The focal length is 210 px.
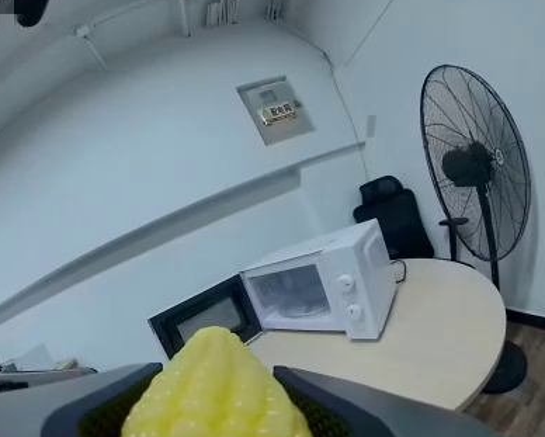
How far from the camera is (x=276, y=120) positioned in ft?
5.448

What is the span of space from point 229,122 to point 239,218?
27.99 inches

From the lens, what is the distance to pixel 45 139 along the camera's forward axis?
1133 mm

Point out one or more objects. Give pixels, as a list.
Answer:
- standing fan [481, 167]

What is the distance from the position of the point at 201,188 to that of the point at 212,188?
7.7 cm

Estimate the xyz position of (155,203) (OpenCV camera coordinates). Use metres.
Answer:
(-0.782, -0.133, 1.316)

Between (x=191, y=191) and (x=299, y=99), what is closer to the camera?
(x=191, y=191)

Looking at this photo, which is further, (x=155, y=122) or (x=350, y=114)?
(x=350, y=114)

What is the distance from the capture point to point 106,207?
121.9cm

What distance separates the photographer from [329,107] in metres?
1.767

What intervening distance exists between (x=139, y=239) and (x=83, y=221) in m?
0.447

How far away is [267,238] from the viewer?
1.610m

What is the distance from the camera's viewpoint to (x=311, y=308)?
2.277ft

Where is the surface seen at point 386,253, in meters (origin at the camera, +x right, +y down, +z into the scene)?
(0.372, 0.099, 0.672)

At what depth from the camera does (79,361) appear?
1.014 m

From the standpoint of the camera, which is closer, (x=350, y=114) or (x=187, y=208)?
(x=187, y=208)

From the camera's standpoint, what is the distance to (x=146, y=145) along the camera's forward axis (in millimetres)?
1361

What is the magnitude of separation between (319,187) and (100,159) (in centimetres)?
165.5
